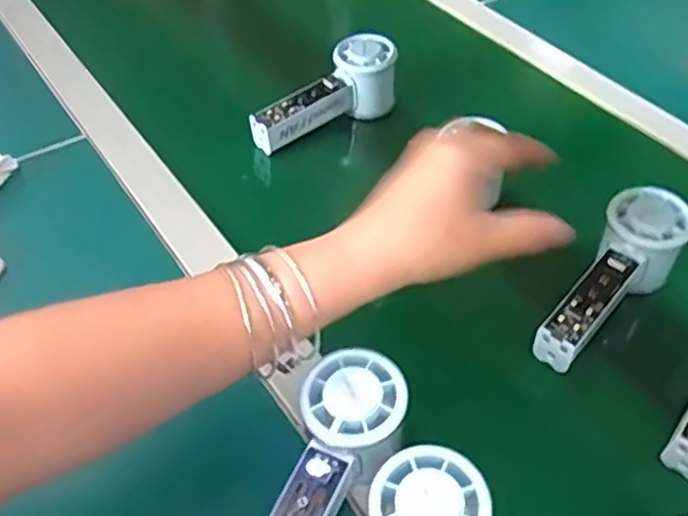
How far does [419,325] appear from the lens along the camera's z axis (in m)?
0.570

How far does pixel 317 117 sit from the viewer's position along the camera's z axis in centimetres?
63.3

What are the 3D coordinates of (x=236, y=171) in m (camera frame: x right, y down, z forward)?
(-0.303, -0.244, 1.947)

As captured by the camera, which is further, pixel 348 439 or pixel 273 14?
pixel 273 14

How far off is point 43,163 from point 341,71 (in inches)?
10.79

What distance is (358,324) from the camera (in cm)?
55.5

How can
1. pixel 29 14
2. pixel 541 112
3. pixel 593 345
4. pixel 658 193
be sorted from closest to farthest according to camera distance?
1. pixel 658 193
2. pixel 593 345
3. pixel 29 14
4. pixel 541 112

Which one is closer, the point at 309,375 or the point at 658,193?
the point at 309,375

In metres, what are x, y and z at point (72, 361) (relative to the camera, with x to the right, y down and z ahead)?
(-0.123, 0.047, 0.313)

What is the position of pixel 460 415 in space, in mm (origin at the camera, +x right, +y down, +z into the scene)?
(96, 130, 565)

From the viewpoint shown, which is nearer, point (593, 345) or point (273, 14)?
point (593, 345)

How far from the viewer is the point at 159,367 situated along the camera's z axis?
1.085 ft

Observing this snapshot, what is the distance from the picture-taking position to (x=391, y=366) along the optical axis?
378 mm

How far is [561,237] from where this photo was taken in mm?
380

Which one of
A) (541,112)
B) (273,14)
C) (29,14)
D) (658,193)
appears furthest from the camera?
(273,14)

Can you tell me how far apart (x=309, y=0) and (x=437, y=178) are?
130.7cm

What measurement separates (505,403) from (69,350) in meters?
0.371

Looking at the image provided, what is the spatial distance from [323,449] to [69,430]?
12.7 cm

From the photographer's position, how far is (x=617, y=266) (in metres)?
0.478

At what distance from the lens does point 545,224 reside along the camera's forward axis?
0.379 metres

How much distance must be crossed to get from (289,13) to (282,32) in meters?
0.062

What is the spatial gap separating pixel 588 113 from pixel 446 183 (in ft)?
3.165

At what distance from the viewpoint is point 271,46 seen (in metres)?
1.697
